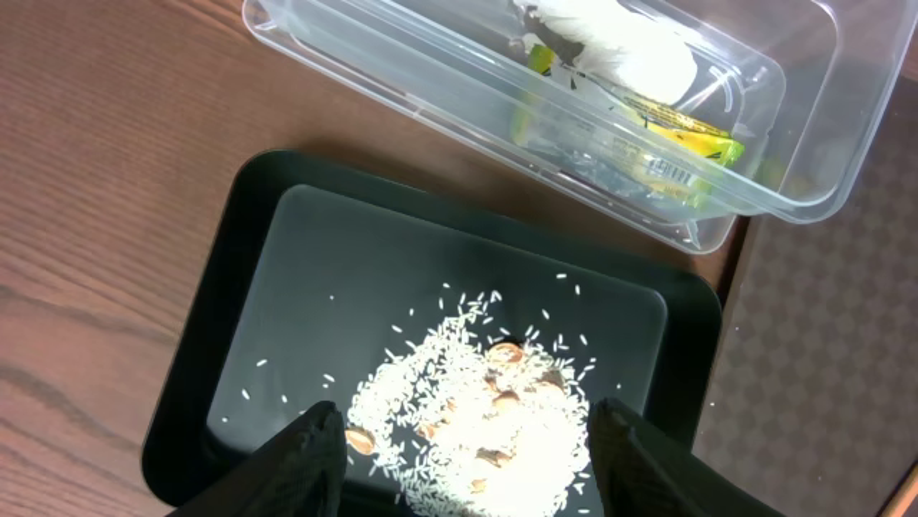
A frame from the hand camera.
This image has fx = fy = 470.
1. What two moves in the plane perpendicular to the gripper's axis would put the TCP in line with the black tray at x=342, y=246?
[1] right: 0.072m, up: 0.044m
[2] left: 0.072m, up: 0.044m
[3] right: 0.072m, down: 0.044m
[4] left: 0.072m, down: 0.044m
[4] left: 0.072m, down: 0.044m
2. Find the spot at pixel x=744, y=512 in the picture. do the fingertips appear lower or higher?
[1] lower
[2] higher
[2] higher
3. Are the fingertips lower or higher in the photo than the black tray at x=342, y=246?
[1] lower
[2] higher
[1] lower
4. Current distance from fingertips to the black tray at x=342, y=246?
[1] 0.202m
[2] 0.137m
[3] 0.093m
[1] 0.202m
